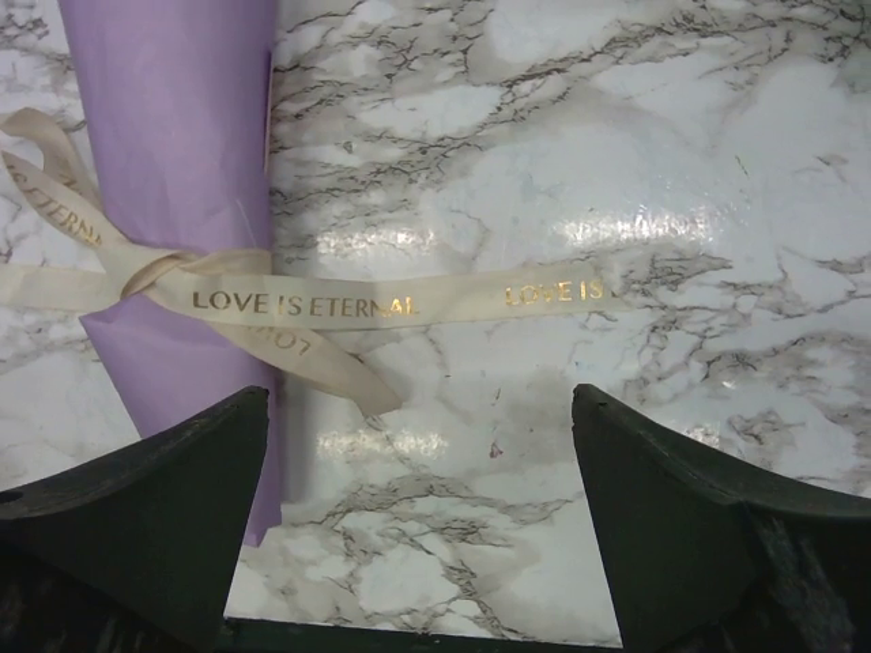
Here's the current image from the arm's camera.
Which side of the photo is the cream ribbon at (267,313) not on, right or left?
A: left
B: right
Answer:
B
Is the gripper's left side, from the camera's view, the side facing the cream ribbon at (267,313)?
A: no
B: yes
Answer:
B
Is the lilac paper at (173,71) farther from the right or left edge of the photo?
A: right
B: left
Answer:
A
